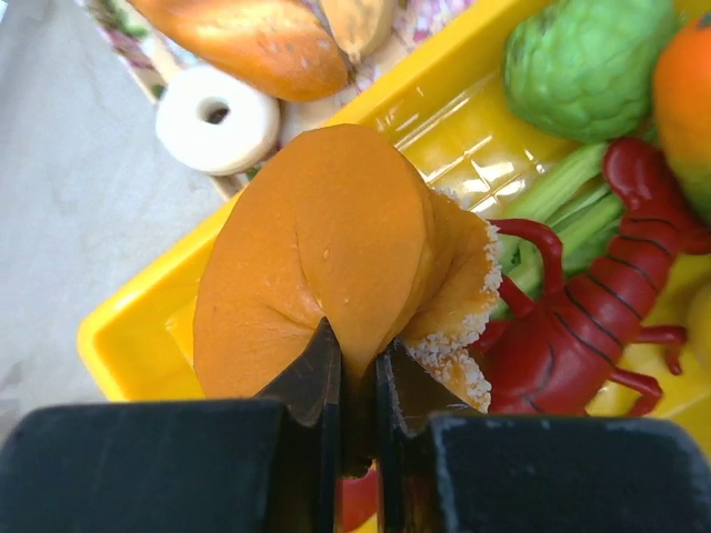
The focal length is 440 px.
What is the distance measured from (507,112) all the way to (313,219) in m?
0.164

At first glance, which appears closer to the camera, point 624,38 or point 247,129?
point 624,38

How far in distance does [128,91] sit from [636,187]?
0.313 metres

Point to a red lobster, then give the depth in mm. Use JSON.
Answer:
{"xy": [590, 321], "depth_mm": 192}

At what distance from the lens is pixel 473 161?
250mm

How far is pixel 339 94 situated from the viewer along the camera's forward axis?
0.839 ft

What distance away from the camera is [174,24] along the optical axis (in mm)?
230

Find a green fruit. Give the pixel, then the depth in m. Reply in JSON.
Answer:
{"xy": [583, 67], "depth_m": 0.175}

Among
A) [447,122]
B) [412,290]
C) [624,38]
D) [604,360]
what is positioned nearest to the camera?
[412,290]

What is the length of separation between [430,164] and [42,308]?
297 millimetres

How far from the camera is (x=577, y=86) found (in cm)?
17.8

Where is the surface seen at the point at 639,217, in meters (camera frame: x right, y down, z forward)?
(0.130, -0.027, 0.204)

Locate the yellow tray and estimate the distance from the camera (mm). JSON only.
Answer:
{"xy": [133, 333], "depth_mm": 259}

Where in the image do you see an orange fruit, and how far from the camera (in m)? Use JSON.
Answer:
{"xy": [689, 100], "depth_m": 0.155}

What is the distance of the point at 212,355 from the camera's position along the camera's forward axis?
0.517ft

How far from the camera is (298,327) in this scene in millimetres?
135

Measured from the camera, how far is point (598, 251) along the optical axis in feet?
0.716

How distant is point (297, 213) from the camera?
140 millimetres

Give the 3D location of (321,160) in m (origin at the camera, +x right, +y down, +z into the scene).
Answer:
(-0.014, -0.036, 0.140)

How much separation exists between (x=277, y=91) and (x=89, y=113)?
0.159 metres

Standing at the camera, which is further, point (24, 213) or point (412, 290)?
point (24, 213)
